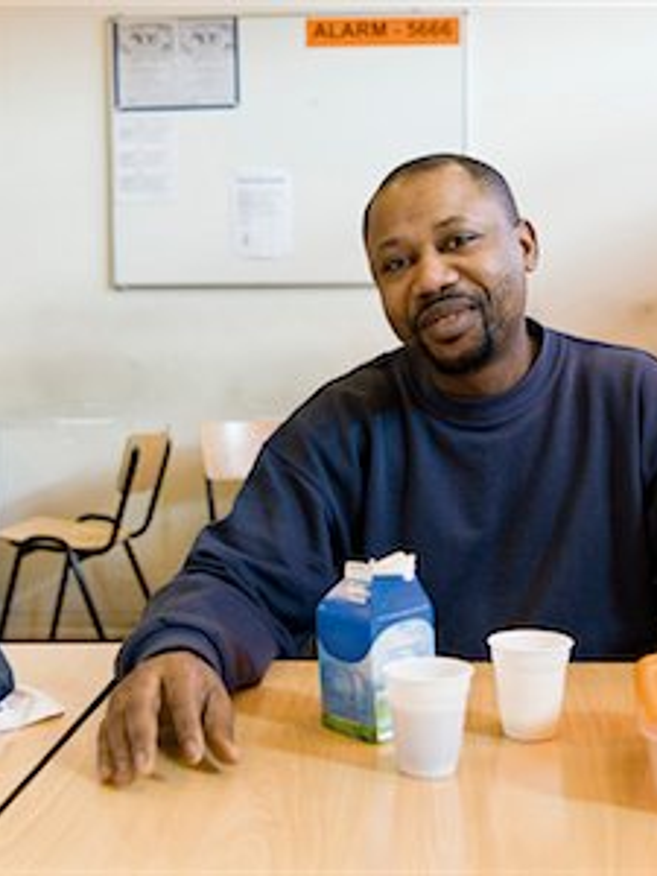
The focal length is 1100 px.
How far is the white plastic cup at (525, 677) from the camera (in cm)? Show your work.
Endpoints: (530, 628), (530, 741)
Physical size ≈ 10.0 cm
Size in pixels = 741 - 628 = 113 px
Depth = focal length × physical size / size in pixels = 1100 × 10.0 / 113 = 97.3 cm
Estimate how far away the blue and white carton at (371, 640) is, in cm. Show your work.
Endpoints: (371, 560), (385, 742)
Physical size ≈ 16.3 cm
Size in pixels = √((385 - 371)² + (742 - 560)²) = 183 px
Depth = focal length × physical size / size in pixels = 1100 × 16.3 / 183 = 98.0 cm
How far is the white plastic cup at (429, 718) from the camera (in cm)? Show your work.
Endpoints: (429, 656), (429, 779)
Physical size ≈ 9.9 cm
Size in pixels = 779 - 656 = 123 px
Depth = focal length × physical size / size in pixels = 1100 × 9.9 / 123 = 88.5 cm
